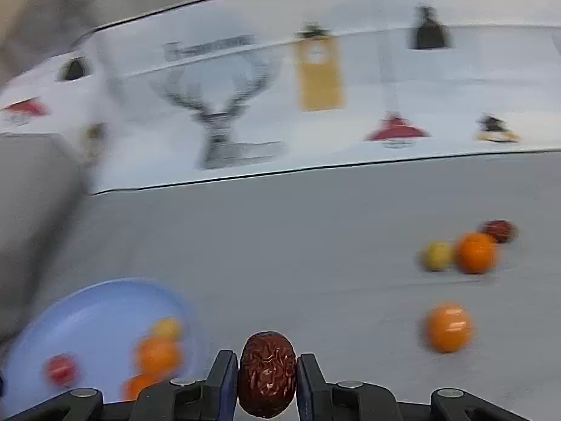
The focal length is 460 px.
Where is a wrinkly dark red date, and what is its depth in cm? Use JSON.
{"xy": [266, 383], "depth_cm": 12.7}
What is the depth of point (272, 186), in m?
0.56
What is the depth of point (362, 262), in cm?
42.6
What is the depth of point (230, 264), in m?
0.47
